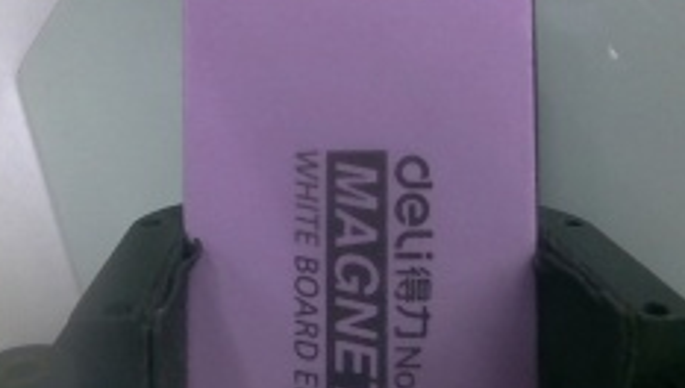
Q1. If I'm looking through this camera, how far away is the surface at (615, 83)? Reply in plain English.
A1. 4.5in or so.

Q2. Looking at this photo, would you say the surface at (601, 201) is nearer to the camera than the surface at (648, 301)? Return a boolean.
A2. false

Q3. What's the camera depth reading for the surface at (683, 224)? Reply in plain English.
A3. Its depth is about 4.3in.

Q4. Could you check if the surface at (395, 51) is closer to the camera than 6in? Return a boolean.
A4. true

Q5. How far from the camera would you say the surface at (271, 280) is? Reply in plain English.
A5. About 3.5in from the camera.

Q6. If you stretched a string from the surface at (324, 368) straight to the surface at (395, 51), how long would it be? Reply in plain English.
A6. That's roughly 1.8in.

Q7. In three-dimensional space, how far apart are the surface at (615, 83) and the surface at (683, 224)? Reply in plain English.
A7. Straight line: 1.0in.

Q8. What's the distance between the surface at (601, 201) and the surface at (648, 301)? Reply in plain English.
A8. Best guess: 1.6in.

